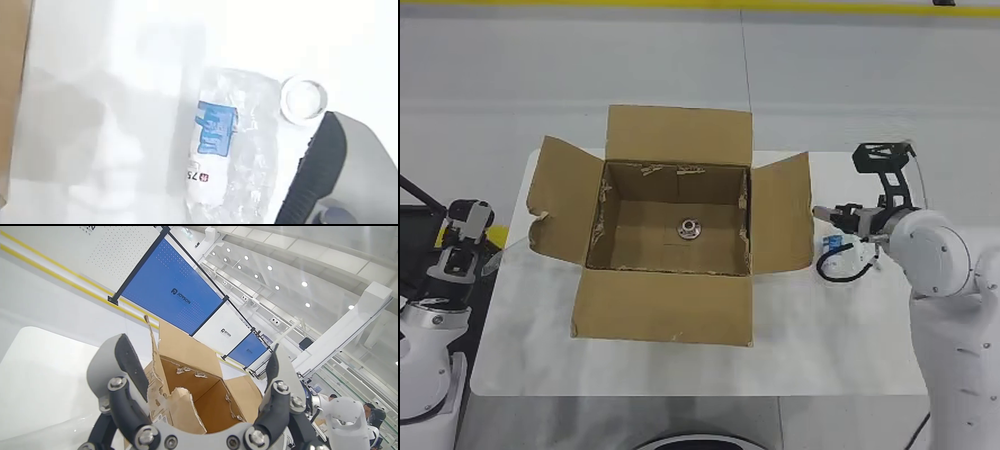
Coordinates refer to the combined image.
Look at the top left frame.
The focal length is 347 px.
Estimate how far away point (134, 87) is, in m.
0.345
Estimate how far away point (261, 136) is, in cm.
29.6
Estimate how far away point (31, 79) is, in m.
0.354
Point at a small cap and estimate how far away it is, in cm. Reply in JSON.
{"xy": [304, 99], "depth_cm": 32.8}
